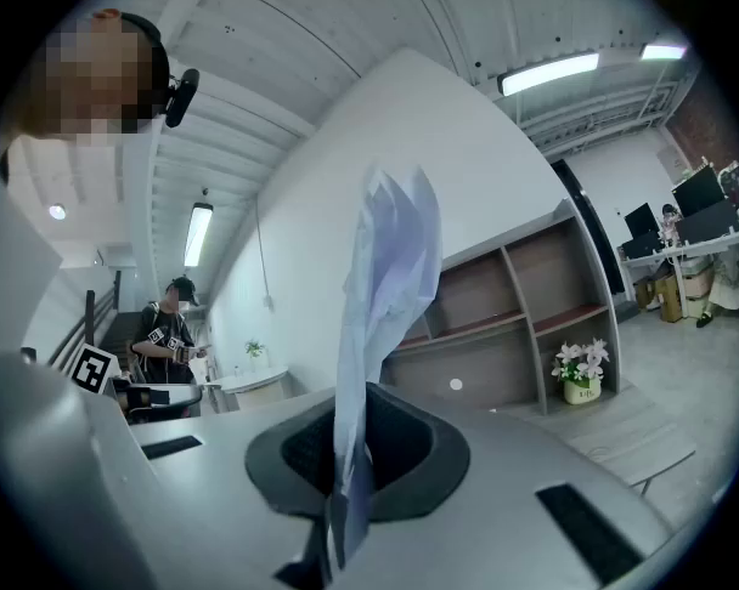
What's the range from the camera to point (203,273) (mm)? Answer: 2518
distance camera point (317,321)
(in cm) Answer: 112
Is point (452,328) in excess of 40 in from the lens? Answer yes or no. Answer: no
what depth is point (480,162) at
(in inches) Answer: 23
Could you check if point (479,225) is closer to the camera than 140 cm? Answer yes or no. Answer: yes
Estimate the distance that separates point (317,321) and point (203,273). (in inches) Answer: 116
